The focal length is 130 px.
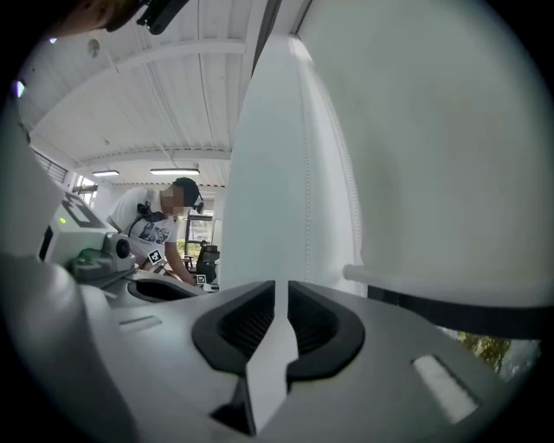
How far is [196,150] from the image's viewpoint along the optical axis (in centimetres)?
224.6

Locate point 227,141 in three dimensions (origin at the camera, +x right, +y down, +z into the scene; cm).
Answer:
(-94.0, -144.3, 211.4)

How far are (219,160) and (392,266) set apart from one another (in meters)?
2.936

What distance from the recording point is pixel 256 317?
0.080 metres

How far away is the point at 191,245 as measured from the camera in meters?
3.690

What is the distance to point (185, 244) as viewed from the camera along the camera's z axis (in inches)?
144.91

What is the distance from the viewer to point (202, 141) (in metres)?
2.041

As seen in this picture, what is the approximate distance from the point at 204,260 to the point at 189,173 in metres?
1.964

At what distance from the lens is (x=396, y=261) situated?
0.108 m

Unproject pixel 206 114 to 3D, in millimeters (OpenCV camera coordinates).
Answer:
(-1062, -1556, 1480)

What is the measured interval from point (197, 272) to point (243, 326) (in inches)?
115.98

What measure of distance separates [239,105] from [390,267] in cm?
216.9

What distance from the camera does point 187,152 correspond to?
220.2 cm

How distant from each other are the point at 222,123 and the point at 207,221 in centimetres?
302.3

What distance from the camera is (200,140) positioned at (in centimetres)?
201.3

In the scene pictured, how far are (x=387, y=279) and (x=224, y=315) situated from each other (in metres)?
0.150

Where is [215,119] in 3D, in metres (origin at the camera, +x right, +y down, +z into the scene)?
(-0.970, -1.536, 1.606)

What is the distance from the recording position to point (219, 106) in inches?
54.61
